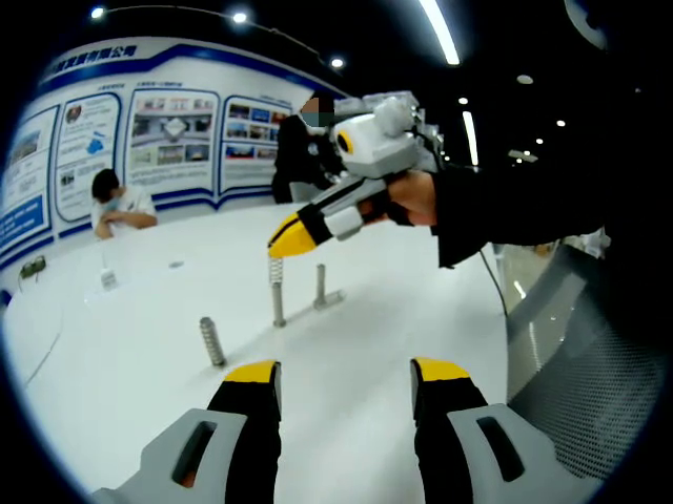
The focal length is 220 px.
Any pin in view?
yes
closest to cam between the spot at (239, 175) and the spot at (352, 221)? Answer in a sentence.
Of the spot at (239, 175) and the spot at (352, 221), nearest the camera position is the spot at (352, 221).
